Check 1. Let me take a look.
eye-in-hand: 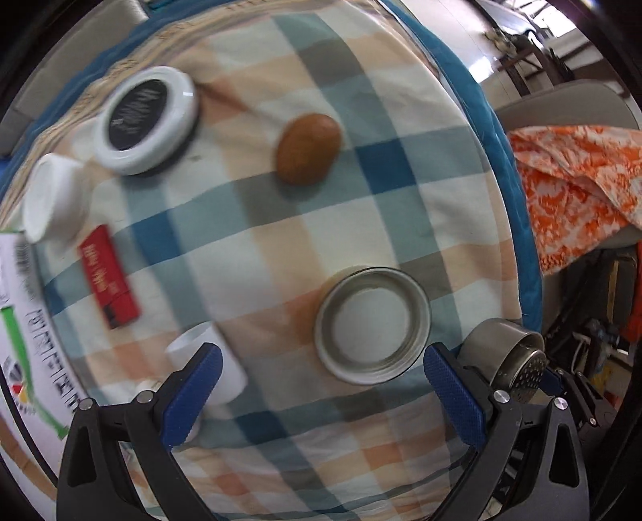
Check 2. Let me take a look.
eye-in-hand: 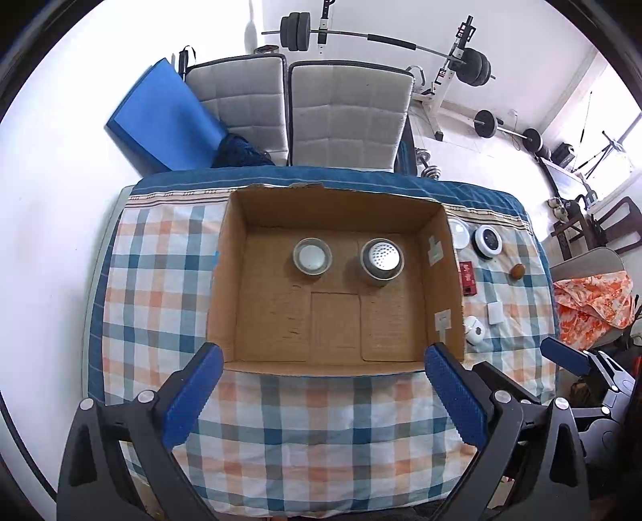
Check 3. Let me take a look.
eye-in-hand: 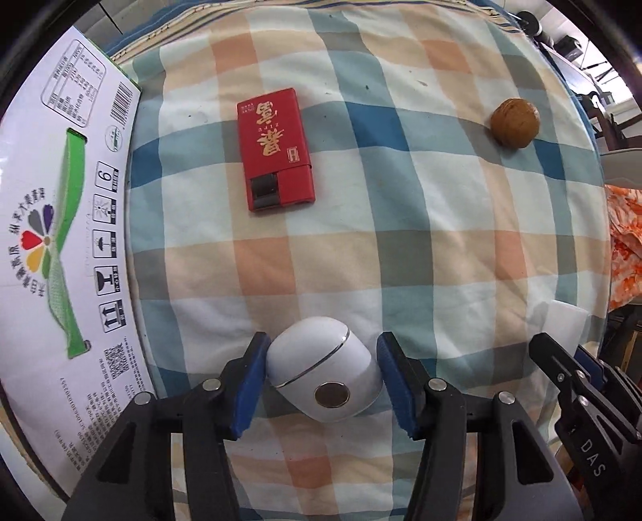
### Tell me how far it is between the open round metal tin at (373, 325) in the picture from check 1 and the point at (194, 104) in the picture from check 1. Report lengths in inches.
About 6.5 in.

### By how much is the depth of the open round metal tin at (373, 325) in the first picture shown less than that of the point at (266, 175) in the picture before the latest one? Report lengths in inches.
12.9 in.

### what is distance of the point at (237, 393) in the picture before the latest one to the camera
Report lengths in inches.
About 13.1 in.

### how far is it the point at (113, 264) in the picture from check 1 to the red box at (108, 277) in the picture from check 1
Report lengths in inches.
About 0.4 in.

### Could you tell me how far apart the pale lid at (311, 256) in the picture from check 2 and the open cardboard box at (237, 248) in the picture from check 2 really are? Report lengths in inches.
About 4.6 in.

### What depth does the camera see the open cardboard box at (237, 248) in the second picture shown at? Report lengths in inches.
About 14.5 in.

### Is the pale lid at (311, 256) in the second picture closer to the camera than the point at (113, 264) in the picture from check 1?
Nope.

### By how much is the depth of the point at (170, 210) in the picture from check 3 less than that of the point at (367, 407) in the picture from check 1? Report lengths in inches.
1.4 in.

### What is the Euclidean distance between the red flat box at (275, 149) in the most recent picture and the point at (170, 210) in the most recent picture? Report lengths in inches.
About 2.6 in.

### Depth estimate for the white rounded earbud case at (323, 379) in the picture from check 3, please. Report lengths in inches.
About 3.8 in.

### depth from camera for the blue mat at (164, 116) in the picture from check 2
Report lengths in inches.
About 19.5 in.

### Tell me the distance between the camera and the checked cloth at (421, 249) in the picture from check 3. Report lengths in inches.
About 4.6 in.

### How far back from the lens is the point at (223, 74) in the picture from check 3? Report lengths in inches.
About 4.2 in.

